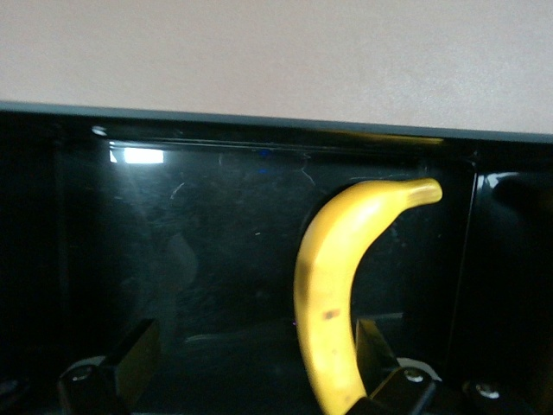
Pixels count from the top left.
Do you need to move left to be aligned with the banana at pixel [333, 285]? no
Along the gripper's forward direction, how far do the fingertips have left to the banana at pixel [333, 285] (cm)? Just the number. 4.7
